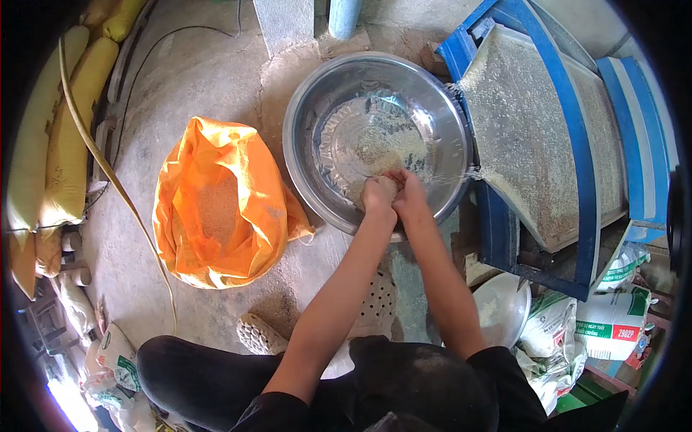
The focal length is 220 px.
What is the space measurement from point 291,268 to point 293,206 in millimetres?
175

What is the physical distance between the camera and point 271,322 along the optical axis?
0.598m

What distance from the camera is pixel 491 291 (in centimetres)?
61.8

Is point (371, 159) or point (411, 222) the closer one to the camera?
point (411, 222)

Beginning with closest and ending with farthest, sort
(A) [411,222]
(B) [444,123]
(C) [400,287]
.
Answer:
1. (A) [411,222]
2. (B) [444,123]
3. (C) [400,287]

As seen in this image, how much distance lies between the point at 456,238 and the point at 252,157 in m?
0.561

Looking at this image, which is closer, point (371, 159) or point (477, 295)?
point (371, 159)

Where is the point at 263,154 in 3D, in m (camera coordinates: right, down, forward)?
(-0.153, -0.122, 0.371)

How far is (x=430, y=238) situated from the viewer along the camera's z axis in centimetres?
38.1

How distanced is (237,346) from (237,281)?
39.5cm

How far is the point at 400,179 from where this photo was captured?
500 mm

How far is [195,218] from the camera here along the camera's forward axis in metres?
0.524

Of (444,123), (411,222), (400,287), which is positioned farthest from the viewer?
(400,287)

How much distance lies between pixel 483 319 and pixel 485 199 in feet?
1.565

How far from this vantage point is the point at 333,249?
0.551m

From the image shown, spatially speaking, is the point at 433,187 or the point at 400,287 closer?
the point at 433,187

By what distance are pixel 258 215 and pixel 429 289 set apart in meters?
0.336

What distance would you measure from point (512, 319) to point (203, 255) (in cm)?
104.9

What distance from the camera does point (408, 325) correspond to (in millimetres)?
594

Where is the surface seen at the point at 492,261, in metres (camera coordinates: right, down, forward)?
(0.353, 0.098, 0.449)

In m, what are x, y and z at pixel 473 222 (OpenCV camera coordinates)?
(0.377, 0.006, 0.585)

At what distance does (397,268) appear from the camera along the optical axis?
57.2 cm

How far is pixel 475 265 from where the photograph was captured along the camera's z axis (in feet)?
1.693
